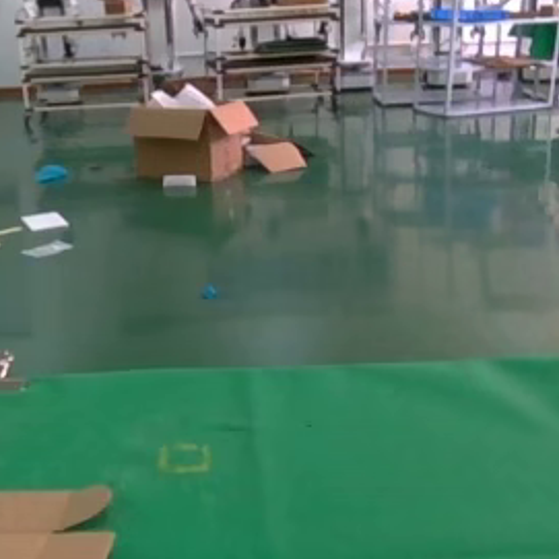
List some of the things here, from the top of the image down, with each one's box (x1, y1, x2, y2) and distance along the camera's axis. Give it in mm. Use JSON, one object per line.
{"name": "open brown cardboard box", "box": [128, 101, 258, 184], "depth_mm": 4219}
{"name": "white paper sheet", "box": [21, 212, 70, 233], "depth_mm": 4016}

